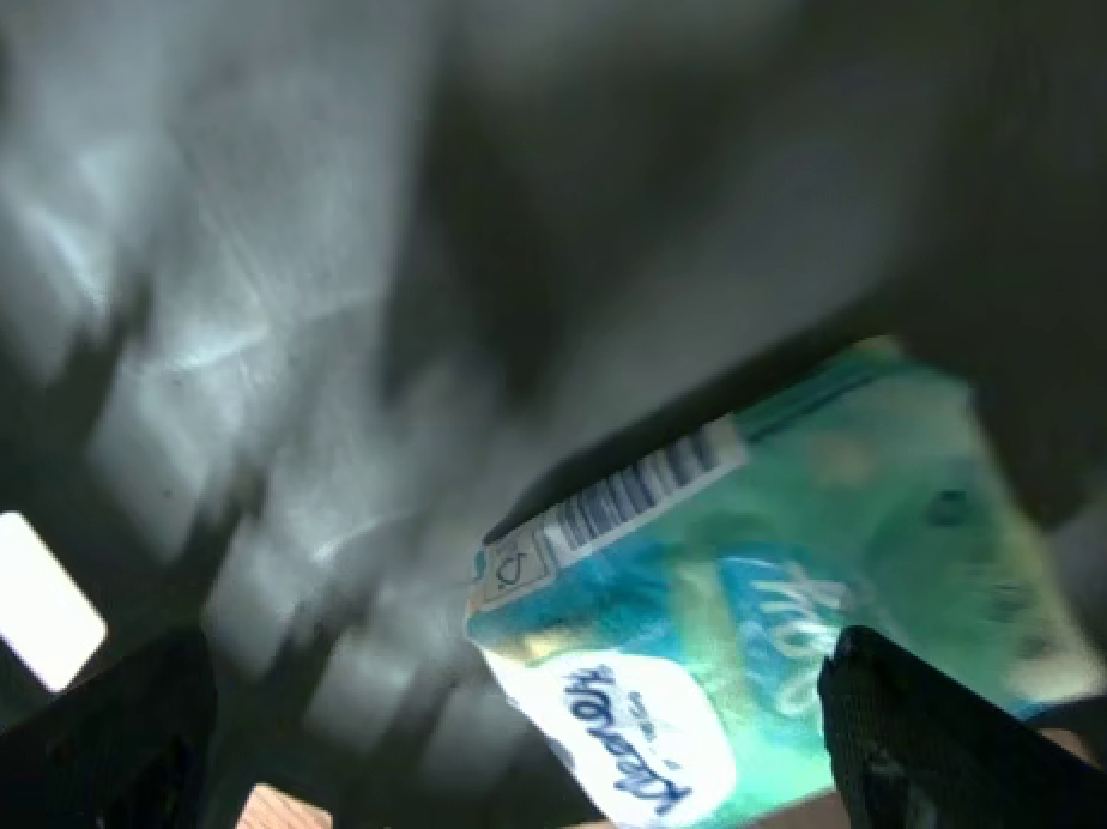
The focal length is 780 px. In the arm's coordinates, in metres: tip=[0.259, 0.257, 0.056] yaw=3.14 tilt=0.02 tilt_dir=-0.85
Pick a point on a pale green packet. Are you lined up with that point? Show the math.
Pale green packet: pixel (823, 518)
Where the gripper would land: (508, 535)
Offset right in the picture ≈ 0.041 m
Offset up in the picture ≈ 0.015 m
Picture right, in the arm's axes = (cos(yaw), sin(yaw)) = (cos(3.14), sin(3.14)) = (-1.000, 0.002)
Picture up, in the arm's axes = (-sin(yaw), cos(yaw)) = (-0.002, -1.000)
Move = offset right × picture right + offset up × picture up = 0.041 × (-1.000, 0.002) + 0.015 × (-0.002, -1.000) = (-0.041, -0.015) m
Target = tip + move = (0.259, 0.257) + (-0.041, -0.015) = (0.218, 0.242) m
Length of the move = √((-0.041)² + (-0.015)²) = 0.044 m
Lined up (within 0.02 m)? 0.044 ≥ 0.02, so no
